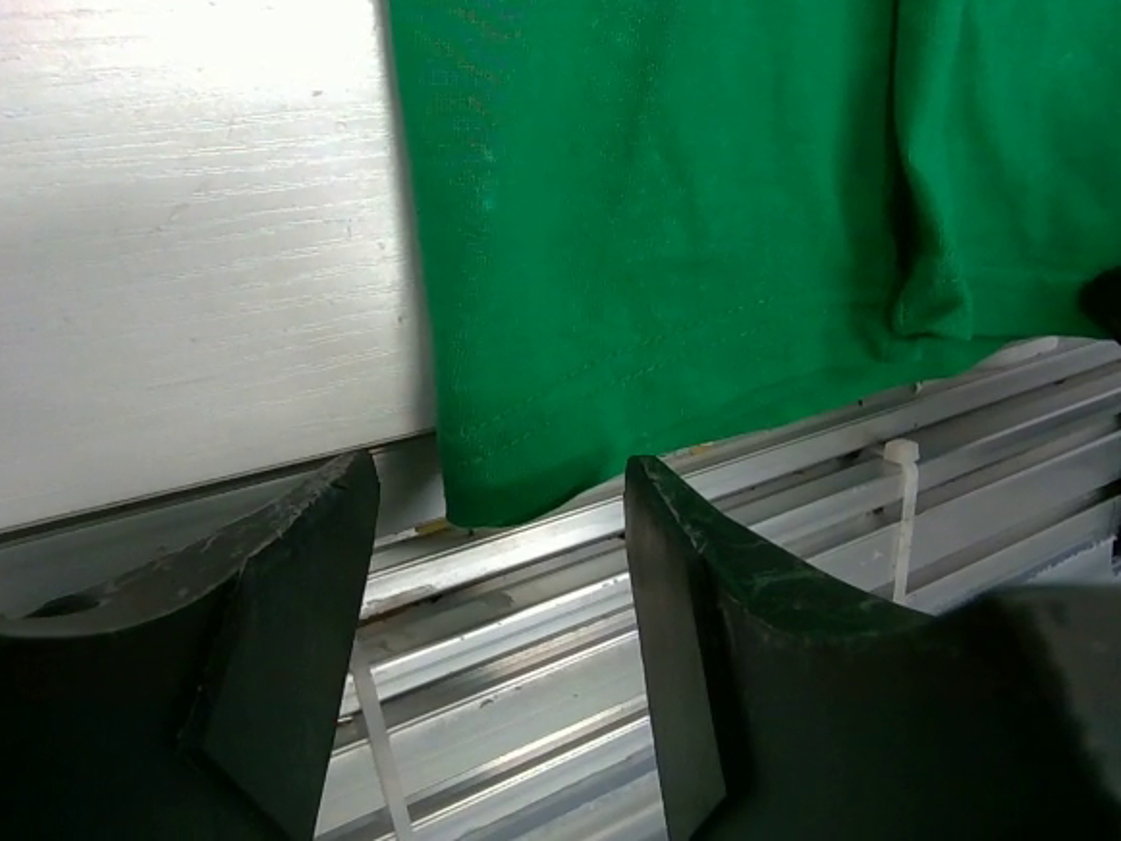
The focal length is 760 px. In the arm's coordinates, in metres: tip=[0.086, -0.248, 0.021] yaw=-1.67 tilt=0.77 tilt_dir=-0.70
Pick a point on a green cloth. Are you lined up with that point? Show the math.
Green cloth: pixel (755, 170)
Going straight down, the gripper lands at: (492, 467)
Gap right in the image ~ 0.062 m
Gap up in the image ~ 0.057 m
Image right, in the arm's axes = (cos(yaw), sin(yaw)) = (cos(-1.67), sin(-1.67)) = (-0.099, -0.995)
Image up, in the arm's axes = (-sin(yaw), cos(yaw)) = (0.995, -0.099)
Move = gap right * image right + gap up * image up = 0.062 * (-0.099, -0.995) + 0.057 * (0.995, -0.099) = (0.051, -0.067) m
Target = tip + move = (0.086, -0.248) + (0.051, -0.067) = (0.137, -0.315) m
Distance to move = sqrt(0.051**2 + (-0.067)**2) = 0.084 m
Lined up (within 0.02 m)? 0.084 >= 0.02, so no
